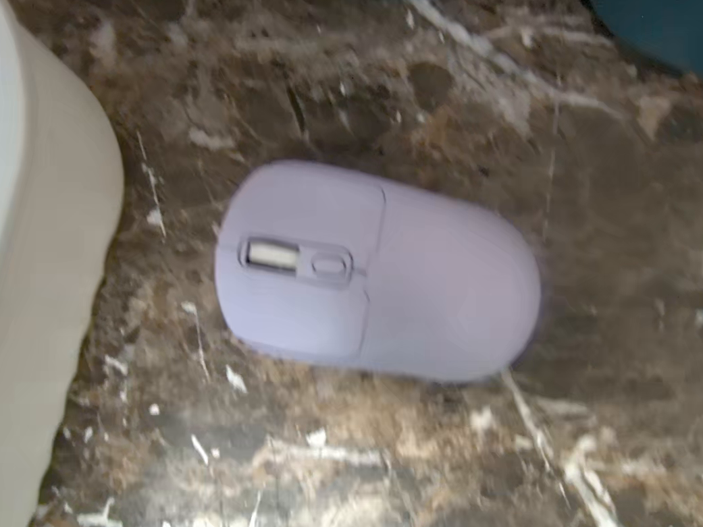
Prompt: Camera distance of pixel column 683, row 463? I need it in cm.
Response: 15.8 centimetres.

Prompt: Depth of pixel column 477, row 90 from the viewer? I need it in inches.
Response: Roughly 6.7 inches from the viewpoint.

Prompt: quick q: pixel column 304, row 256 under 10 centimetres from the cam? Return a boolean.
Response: False

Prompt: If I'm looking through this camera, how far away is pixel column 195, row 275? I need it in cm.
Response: The depth is 17.0 centimetres.

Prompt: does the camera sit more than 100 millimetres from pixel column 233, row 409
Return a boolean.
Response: True

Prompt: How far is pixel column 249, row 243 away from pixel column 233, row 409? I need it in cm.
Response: 6.0 centimetres or so.

